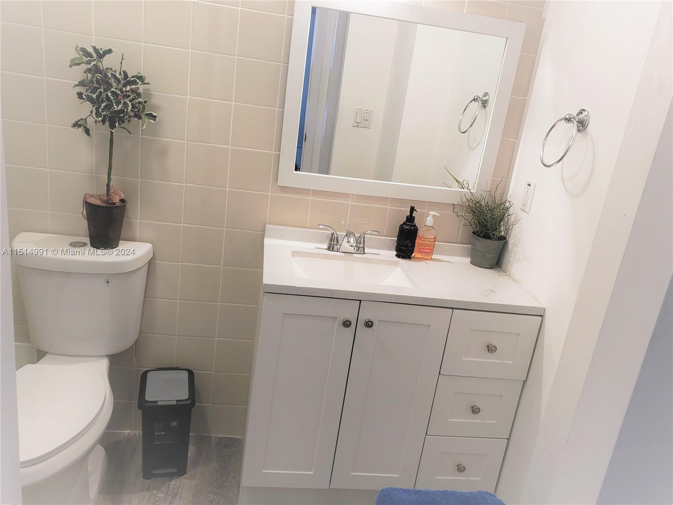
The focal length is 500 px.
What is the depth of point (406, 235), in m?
1.88
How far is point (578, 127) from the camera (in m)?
1.53
